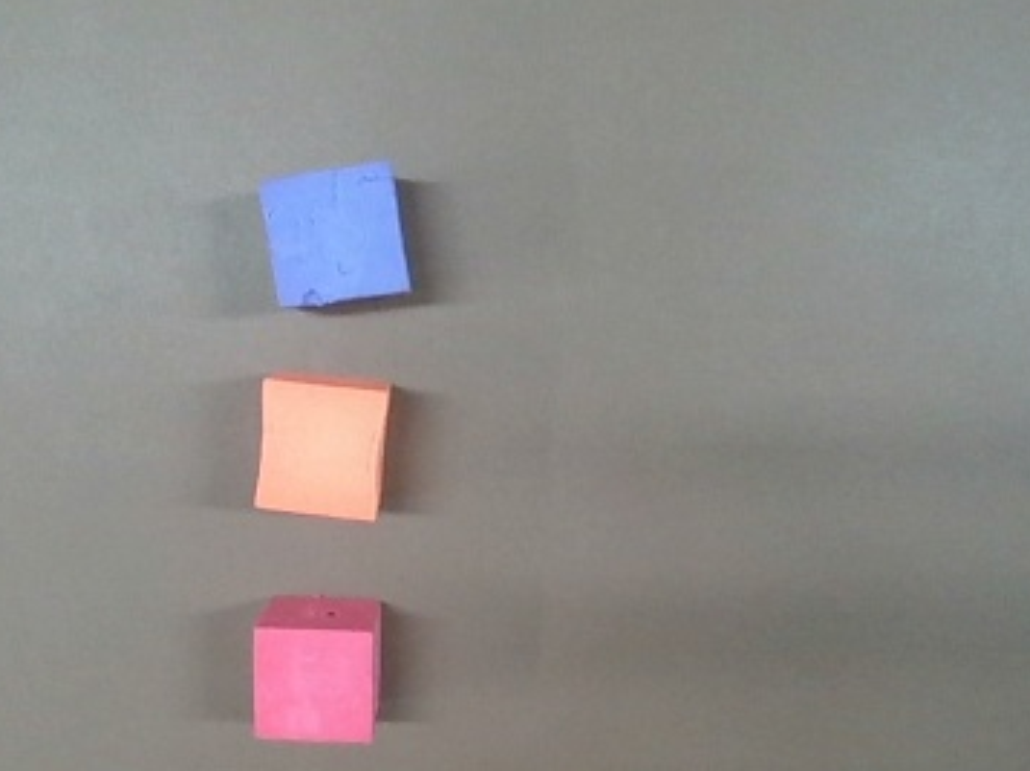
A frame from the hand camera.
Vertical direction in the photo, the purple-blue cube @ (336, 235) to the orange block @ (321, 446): down.
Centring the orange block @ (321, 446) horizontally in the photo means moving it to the right.
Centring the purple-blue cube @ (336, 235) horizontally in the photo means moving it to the right.
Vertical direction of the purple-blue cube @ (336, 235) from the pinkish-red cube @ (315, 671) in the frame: up
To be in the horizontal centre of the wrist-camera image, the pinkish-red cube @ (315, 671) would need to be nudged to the right.
